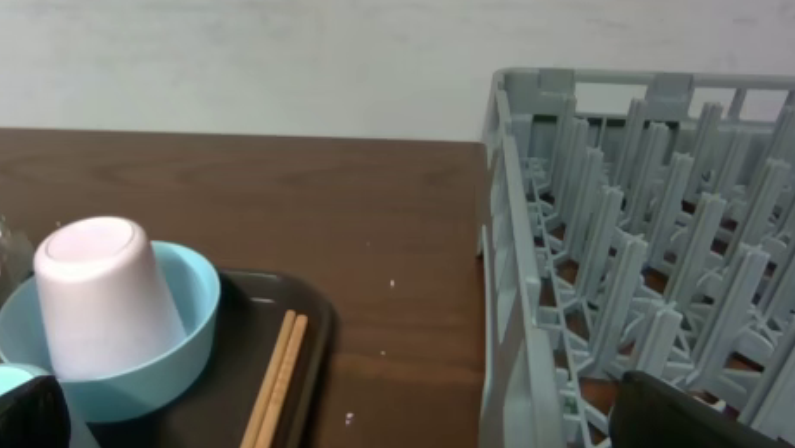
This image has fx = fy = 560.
Find: distance between gripper tips and the small pale rounded cup at pixel 130,393. (in inches) Just the number.
8.6
In 3D, how far are the fingertips from the white cup at pixel 108,303, in inches? Just the number.
8.3
